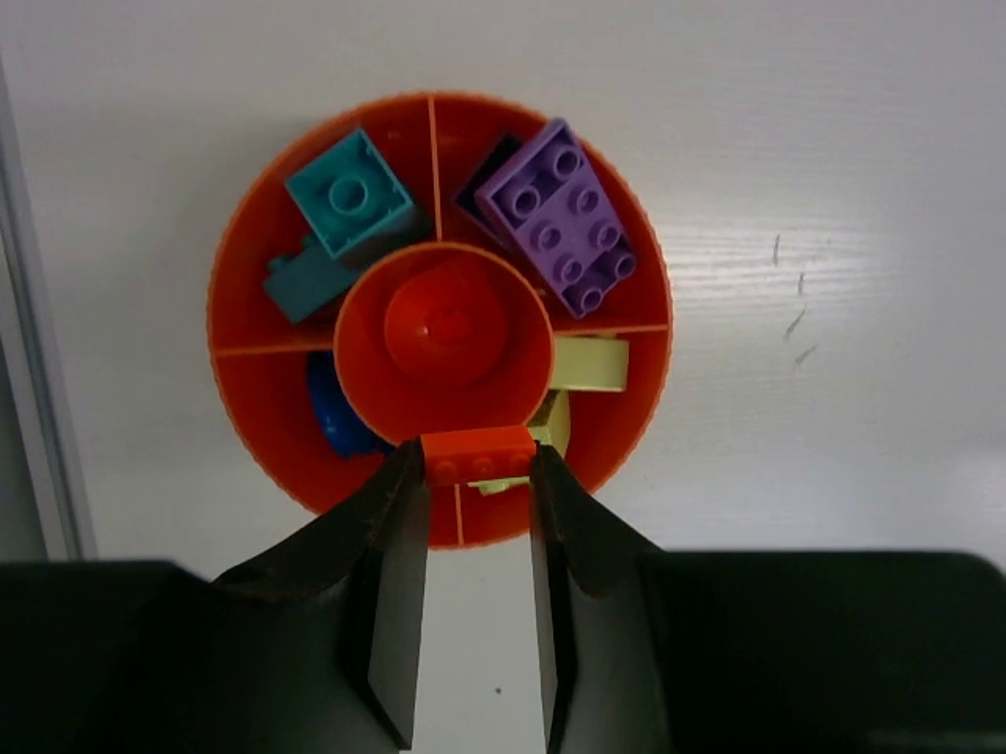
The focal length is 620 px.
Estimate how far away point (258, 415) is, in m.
0.207
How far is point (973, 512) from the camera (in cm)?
34.1
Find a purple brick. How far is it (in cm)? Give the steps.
Position in the image: (543, 200)
Opposite edges: (526, 255), (602, 189)
Apparent span = sqrt((602 - 526)^2 + (255 - 189)^2) = 101 px
Actual span: about 3.0 cm
Distance from the camera = focal length * actual span / apparent span = 620 * 3.0 / 101 = 18.4 cm
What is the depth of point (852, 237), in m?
0.299
